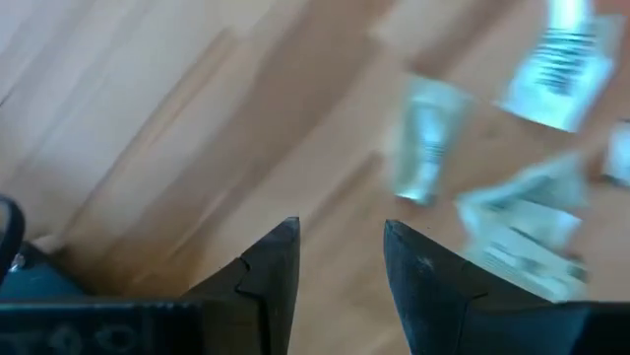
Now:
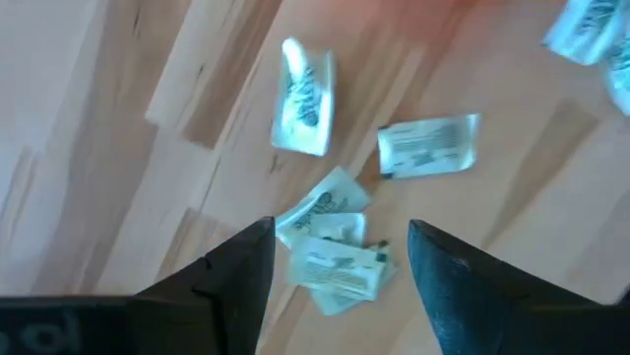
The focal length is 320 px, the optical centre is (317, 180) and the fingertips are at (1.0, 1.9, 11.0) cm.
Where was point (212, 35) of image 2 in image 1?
out of view
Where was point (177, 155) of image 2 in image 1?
[391, 86]
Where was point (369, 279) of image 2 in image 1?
[557, 294]
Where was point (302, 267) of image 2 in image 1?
[482, 258]
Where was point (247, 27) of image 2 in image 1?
out of view
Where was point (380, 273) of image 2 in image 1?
[573, 293]
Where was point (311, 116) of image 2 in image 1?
[563, 85]
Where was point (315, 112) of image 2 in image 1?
[571, 82]
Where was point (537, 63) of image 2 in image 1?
out of view
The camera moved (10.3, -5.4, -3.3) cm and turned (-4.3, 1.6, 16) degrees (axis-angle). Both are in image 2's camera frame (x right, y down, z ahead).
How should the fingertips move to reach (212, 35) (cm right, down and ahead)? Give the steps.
Match in image 1: out of view, so can't triangulate
Estimated depth ≈ 18.1 cm
Right of the camera = (x - centre x) · depth / focal length = (212 - 317) · 18.1 / 320 = -5.9 cm
Down from the camera = (y - centre y) · depth / focal length = (35 - 180) · 18.1 / 320 = -8.2 cm
From the fingertips = (right, down, depth) - fingertips = (-5.9, -8.2, 18.1) - (1.0, 1.9, 11.0) = (-6.9, -10.1, 7.1) cm
If I closed now, would that point be between the fingertips? no
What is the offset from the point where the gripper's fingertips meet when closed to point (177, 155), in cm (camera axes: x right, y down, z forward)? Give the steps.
Match in image 1: (391, 86)
Lens distortion: small
Corrected for the turn = (391, 86) rotated by (4.3, -1.6, -16) degrees = (351, 44)
Shift in x = 351 - 177 = 174 px
Pixels from centre = 351 - 317 = 34 px
Depth = (focal length · move right - pixels from centre · move ahead) / shift = (320 · 10.3 - 34 · (-3.3)) / 174 = (3296 - (-112.2)) / 174 = 3408.2 / 174 = 19.6 cm
Right of the camera = (x - centre x) · depth / focal length = (177 - 317) · 19.6 / 320 = -8.6 cm
Down from the camera = (y - centre y) · depth / focal length = (155 - 180) · 19.6 / 320 = -1.5 cm
From the fingertips = (right, down, depth) - fingertips = (-8.6, -1.5, 19.6) - (1.0, 1.9, 11.0) = (-9.6, -3.4, 8.6) cm
If I closed now, would that point be between the fingertips? no
